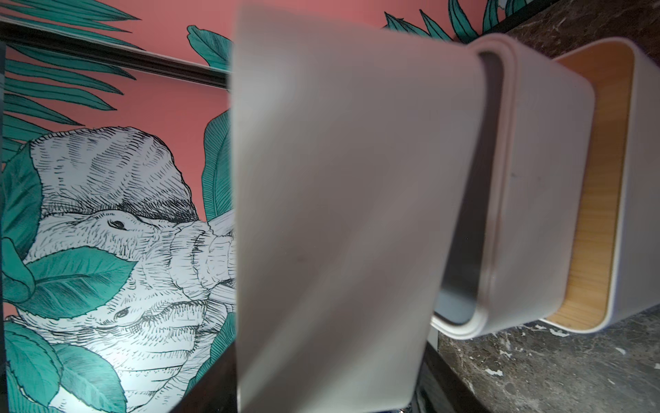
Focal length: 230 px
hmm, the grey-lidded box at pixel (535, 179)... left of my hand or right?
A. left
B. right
B

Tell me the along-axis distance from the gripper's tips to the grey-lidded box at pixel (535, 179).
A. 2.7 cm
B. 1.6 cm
A

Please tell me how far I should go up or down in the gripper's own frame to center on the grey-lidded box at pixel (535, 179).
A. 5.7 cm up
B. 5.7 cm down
A

